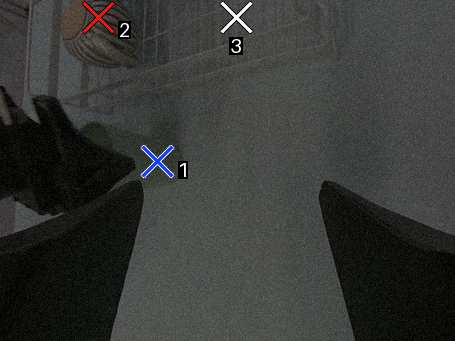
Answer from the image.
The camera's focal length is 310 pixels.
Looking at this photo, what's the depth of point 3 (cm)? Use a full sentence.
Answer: Seen from the camera, point 3 lies at a depth of 40.7 cm.
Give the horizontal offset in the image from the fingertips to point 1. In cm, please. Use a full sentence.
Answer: In the left-right direction, point 1 is displaced from the claw by 9.4 cm to the left.
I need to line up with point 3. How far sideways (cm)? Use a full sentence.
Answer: The left/right displacement of point 3 relative to the tool tip is 0.7 cm to the right.
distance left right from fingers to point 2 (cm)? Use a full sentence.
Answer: Measured sideways from the fingers, the position of point 2 is 17.2 cm to the left.
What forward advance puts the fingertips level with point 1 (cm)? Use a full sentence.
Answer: The approach-axis offset between the TCP and point 1 is 15.8 cm.
